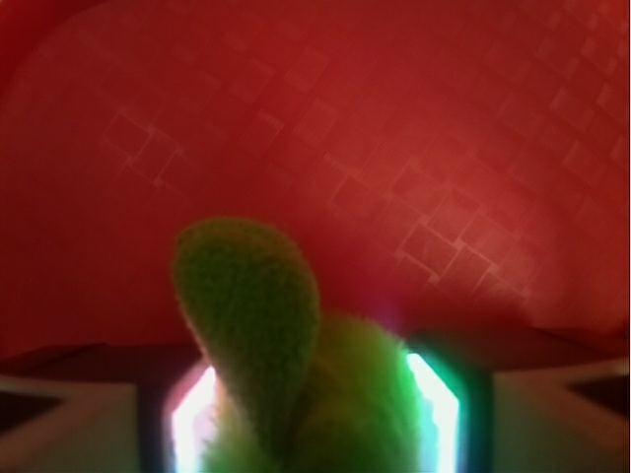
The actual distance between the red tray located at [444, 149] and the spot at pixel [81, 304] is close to 85 mm.
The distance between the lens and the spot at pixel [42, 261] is 72 mm.
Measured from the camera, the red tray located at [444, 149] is 64 mm away.
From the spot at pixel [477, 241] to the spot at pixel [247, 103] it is 55 mm.
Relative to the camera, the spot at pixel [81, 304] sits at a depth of 71 mm.
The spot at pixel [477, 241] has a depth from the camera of 64 mm.
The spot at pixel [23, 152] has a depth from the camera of 72 mm.
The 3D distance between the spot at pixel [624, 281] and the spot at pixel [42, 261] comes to 129 mm.
